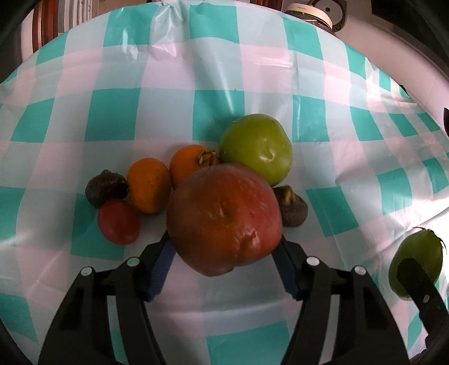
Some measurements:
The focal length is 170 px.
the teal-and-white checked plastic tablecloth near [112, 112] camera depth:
13.5 centimeters
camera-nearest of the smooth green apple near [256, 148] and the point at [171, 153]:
The smooth green apple near [256, 148]
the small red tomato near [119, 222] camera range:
10.1 centimeters
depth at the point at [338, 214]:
15.0 centimeters
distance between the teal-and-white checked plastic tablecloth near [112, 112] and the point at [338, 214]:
25.1 centimeters
